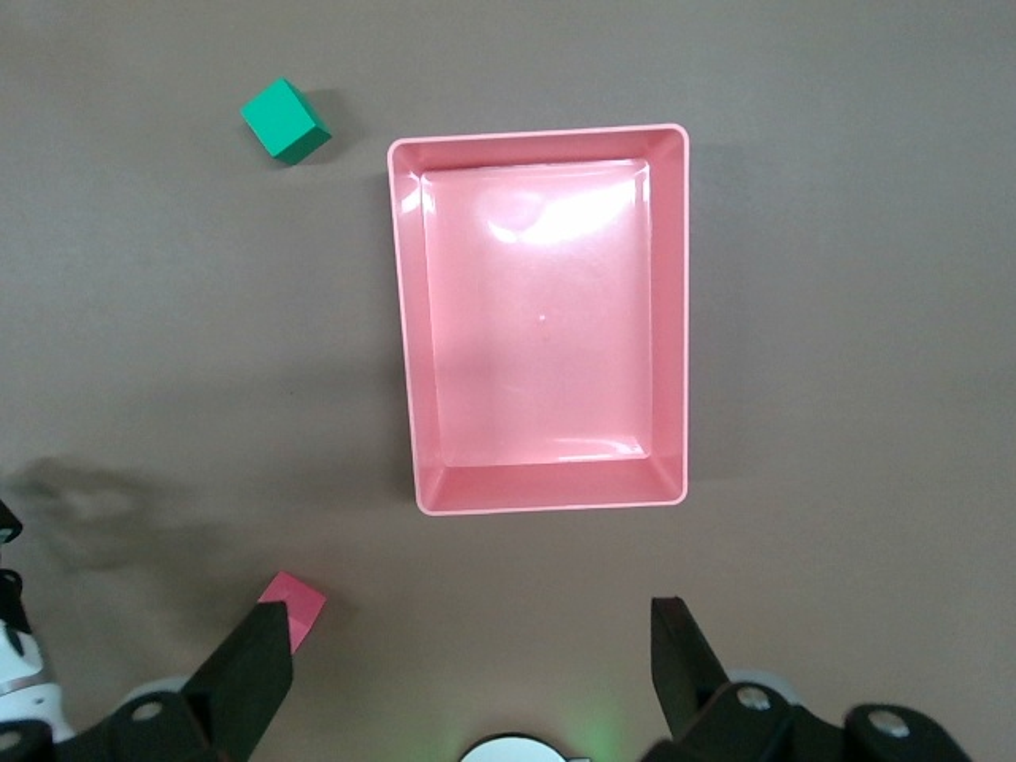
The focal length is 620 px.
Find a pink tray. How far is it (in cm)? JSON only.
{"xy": [548, 494], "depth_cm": 57.0}
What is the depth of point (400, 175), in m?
0.516
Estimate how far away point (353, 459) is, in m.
0.648
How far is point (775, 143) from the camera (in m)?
0.576
